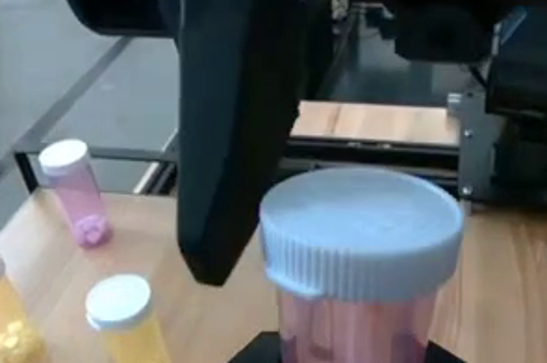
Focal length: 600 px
**Question:** Suppose I mirror this picture across its horizontal axis. Would the pink bottle near (63, 162) then appear on the right or left?
**Answer:** left

**Question:** If a photographer sorted just the white cap near (360, 225) and the pink bottle near (63, 162) into near and far layers, would the pink bottle near (63, 162) go in the foreground or the background?
**Answer:** the background

**Question:** Considering only the pink bottle near (63, 162) and the white cap near (360, 225), is the white cap near (360, 225) in the foreground or the background?
**Answer:** the foreground

**Question:** In a pixel editor, which arrow, right or left, would you hold to drag a marker placed on the pink bottle near (63, 162) over to the white cap near (360, 225)?
**Answer:** right

